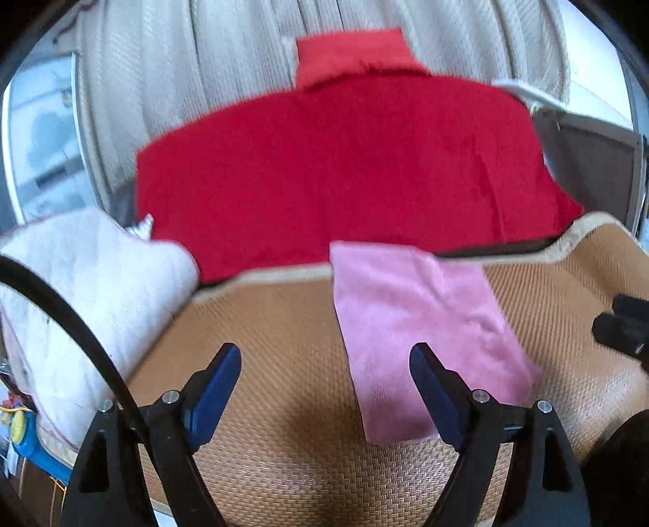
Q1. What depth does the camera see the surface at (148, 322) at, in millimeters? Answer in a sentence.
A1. The surface at (148, 322) has a depth from the camera of 411 mm.

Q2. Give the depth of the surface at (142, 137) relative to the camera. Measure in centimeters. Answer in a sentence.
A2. Seen from the camera, the surface at (142, 137) lies at a depth of 74.5 cm.

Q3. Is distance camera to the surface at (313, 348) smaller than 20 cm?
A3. Nope.

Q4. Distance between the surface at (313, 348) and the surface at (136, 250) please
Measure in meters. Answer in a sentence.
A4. Measured in 3D, the distance from the surface at (313, 348) to the surface at (136, 250) is 0.582 m.

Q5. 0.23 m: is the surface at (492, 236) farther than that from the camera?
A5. Yep.

